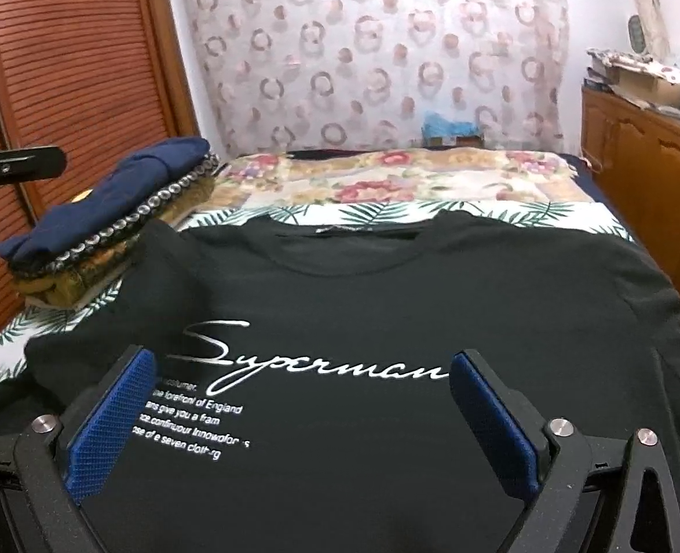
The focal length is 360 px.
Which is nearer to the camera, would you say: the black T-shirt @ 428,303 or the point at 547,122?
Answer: the black T-shirt @ 428,303
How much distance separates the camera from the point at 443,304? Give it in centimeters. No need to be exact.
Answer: 25 cm
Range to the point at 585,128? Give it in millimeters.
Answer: 1640 mm
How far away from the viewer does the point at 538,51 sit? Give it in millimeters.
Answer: 1459 mm
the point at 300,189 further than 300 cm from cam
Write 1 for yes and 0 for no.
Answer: 0
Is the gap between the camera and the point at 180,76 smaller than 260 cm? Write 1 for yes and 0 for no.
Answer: 1
